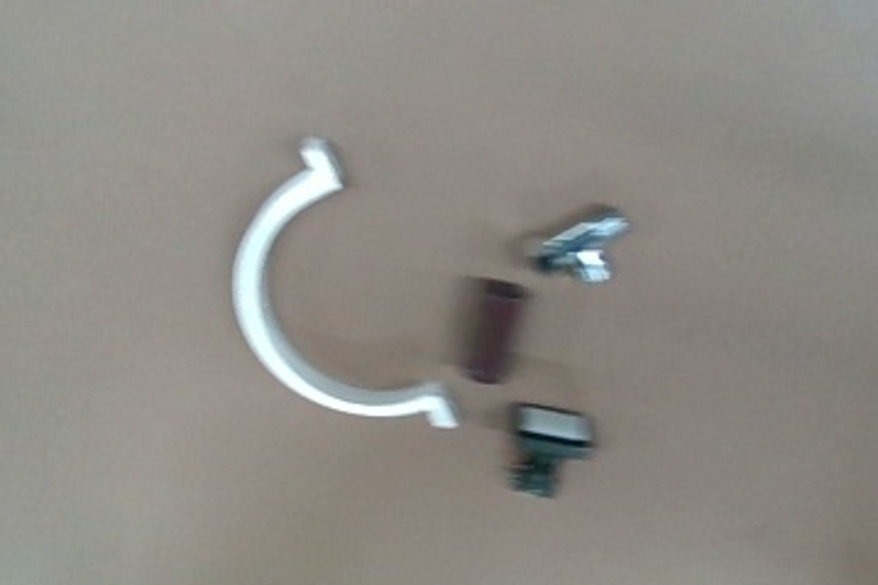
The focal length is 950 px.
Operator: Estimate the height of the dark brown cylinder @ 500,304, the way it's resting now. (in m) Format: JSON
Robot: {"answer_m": 0.023}
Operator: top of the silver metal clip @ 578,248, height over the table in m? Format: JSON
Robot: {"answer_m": 0.016}
